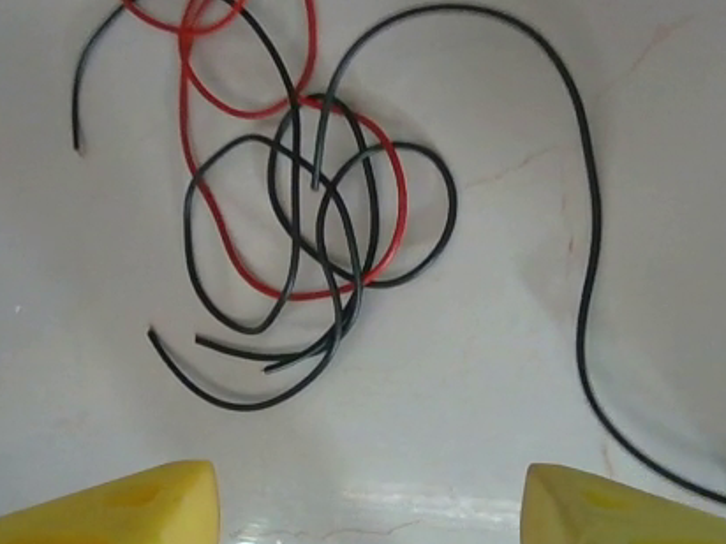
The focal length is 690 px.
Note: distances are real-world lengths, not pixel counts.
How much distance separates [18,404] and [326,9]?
0.273 m

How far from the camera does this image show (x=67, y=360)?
364mm

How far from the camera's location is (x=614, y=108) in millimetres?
232

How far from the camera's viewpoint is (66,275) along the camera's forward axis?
1.186 feet

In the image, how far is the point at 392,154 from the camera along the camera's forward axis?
26.2 centimetres

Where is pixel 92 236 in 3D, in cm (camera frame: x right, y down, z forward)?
(-13.8, -1.8, 35.1)

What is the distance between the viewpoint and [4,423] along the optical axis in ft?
1.282

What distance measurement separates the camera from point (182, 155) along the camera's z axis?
1.053ft

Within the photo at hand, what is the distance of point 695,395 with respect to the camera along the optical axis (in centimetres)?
22.5

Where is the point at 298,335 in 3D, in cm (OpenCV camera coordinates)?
(-2.7, 2.7, 29.5)

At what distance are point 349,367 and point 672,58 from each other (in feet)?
0.538

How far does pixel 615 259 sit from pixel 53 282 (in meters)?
0.283

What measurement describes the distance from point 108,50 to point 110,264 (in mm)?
107

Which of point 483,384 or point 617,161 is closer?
point 617,161

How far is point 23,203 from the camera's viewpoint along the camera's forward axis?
375 mm

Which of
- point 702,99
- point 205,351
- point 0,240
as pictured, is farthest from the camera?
point 0,240

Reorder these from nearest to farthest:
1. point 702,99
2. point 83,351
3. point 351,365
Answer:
1. point 702,99
2. point 351,365
3. point 83,351

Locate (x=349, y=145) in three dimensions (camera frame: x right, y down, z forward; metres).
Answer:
(-0.005, -0.051, 0.279)

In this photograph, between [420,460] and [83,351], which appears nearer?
[420,460]

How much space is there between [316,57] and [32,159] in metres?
0.183

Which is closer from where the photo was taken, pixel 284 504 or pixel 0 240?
pixel 284 504

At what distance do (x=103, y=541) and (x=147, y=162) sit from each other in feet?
0.928

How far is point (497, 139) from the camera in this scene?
252mm
